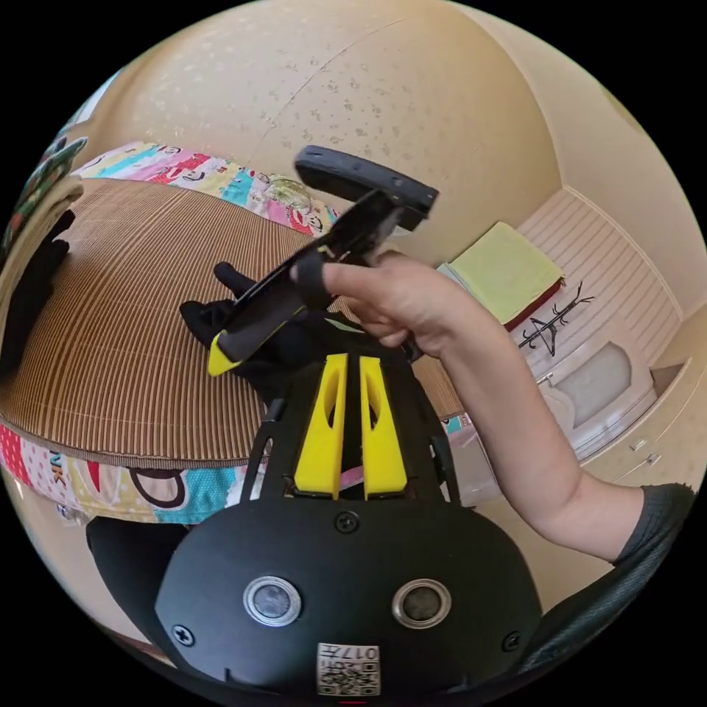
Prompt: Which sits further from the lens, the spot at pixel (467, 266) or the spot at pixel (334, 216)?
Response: The spot at pixel (467, 266) lies farther out.

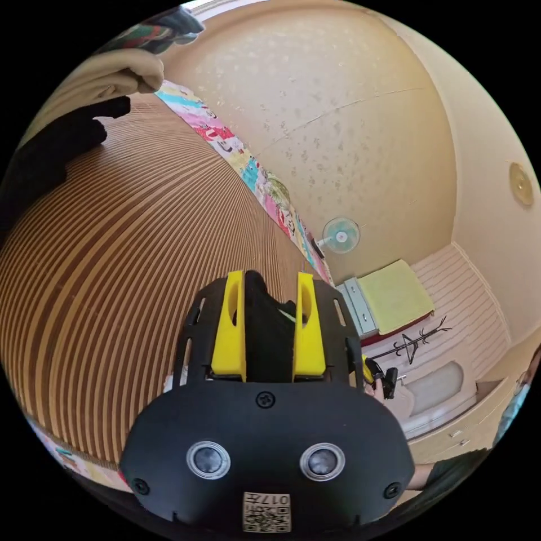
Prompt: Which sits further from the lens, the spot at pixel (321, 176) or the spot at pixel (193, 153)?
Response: The spot at pixel (321, 176) lies farther out.

